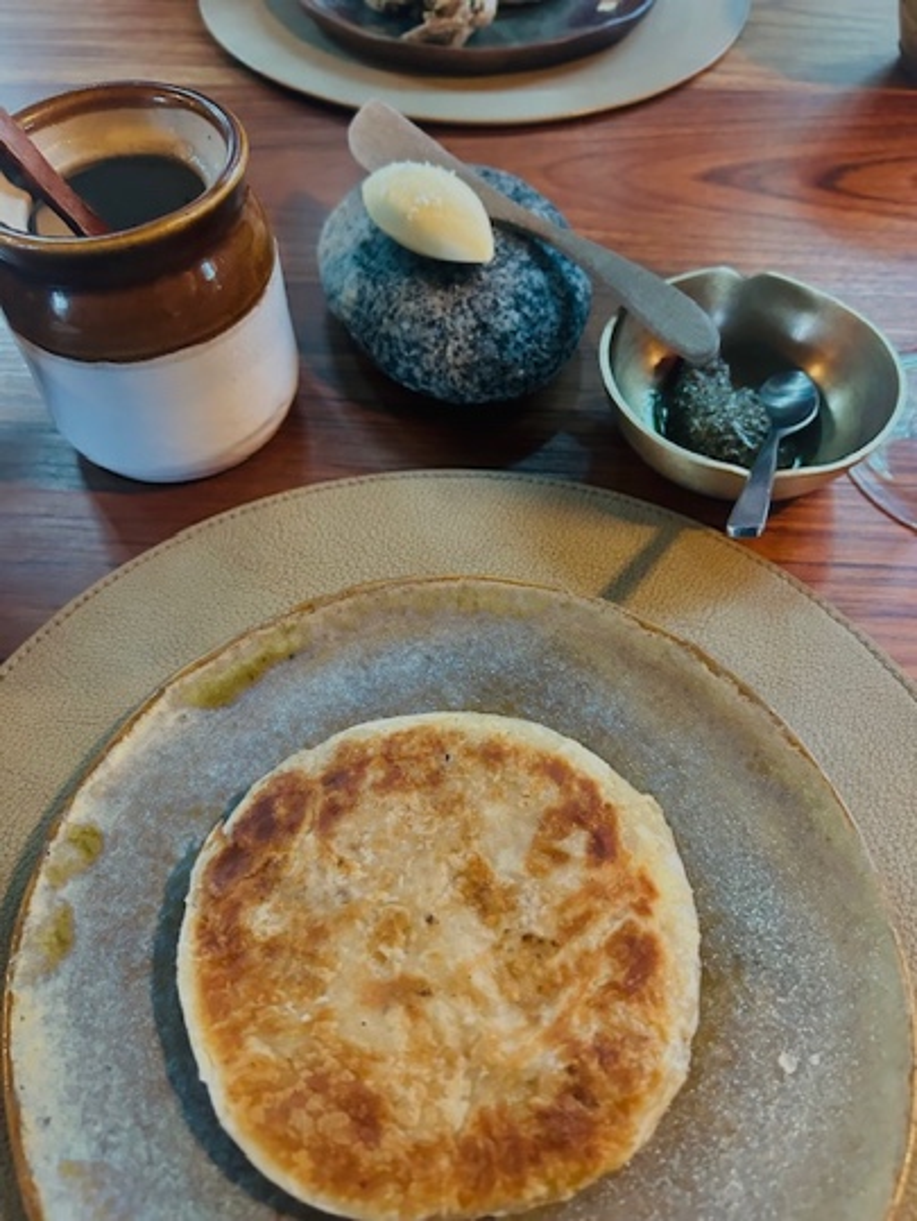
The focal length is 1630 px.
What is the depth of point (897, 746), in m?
0.508
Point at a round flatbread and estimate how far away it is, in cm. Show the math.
Location: (442, 968)
Edges: (193, 1045), (691, 895)
Size in pixels = √((691 − 193)² + (1045 − 895)²) = 520 px
True size ≈ 14.1 cm
Distance = focal length × true size / size in pixels = 1630 × 14.1 / 520 = 44.2 cm
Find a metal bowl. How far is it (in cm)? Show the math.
Location: (757, 354)
Edges: (603, 372), (904, 379)
Size in pixels = √((904 − 603)² + (379 − 372)²) = 301 px
True size ≈ 10.9 cm
Distance = focal length × true size / size in pixels = 1630 × 10.9 / 301 = 59.0 cm
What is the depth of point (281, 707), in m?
0.500
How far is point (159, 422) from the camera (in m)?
0.553
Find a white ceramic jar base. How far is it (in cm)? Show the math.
Location: (180, 397)
Edges: (57, 427), (297, 370)
Size in pixels = √((297 − 57)² + (427 − 370)²) = 247 px
True size ≈ 8.4 cm
Distance = focal length × true size / size in pixels = 1630 × 8.4 / 247 = 55.4 cm
